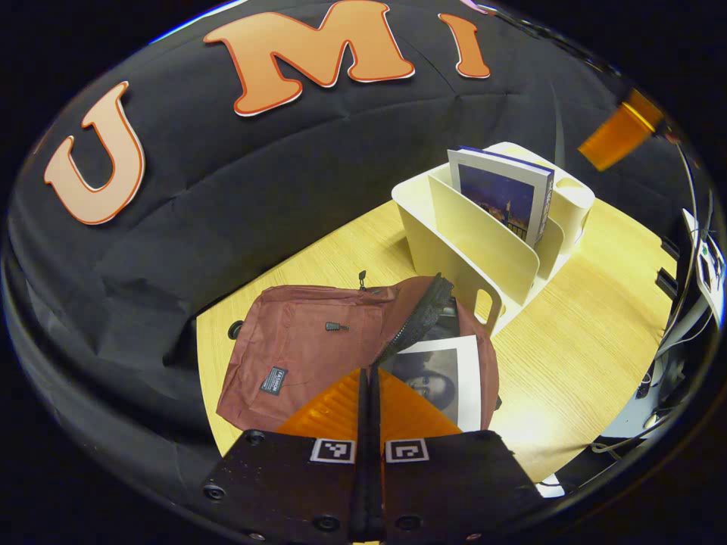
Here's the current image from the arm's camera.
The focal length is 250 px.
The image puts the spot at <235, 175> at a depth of 14.8 in.
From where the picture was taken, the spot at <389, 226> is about 23.2 in away.
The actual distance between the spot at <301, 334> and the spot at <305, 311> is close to 1.8 in.
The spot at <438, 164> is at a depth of 23.1 in.
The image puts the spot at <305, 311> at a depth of 15.9 in.
